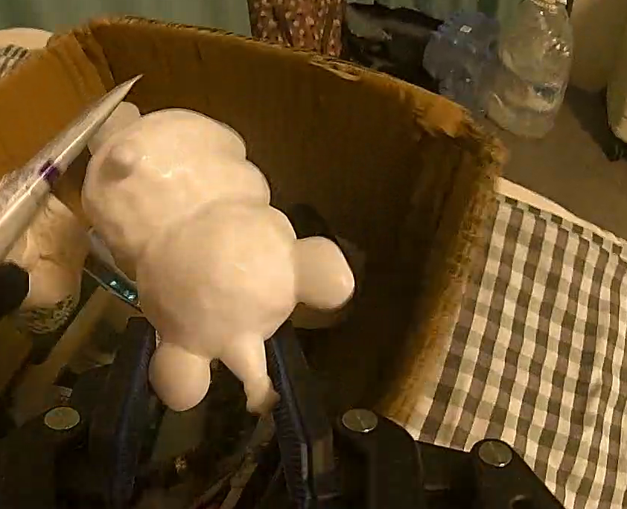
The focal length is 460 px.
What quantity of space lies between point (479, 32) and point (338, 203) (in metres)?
1.350

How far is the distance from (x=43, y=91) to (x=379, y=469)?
0.793ft

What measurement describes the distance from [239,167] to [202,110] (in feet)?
0.381

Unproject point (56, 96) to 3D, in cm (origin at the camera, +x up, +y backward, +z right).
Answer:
(8.8, -21.5, -14.0)

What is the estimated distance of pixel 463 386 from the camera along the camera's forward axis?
9.54 inches

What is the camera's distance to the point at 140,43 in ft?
0.654

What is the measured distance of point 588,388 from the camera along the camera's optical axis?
23.8 centimetres

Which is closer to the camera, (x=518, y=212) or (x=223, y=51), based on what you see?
(x=223, y=51)

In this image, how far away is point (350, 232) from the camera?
0.210m

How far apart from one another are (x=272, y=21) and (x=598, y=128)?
1176mm

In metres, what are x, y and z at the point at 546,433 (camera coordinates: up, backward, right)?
(-0.102, -0.225, 0.137)

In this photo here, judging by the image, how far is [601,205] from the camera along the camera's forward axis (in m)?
1.143

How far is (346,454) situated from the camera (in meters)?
0.076

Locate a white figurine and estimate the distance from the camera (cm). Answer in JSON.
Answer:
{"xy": [203, 236], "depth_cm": 9.3}

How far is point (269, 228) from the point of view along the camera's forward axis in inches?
3.86

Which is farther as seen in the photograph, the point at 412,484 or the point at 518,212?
the point at 518,212

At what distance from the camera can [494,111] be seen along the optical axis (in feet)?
4.192
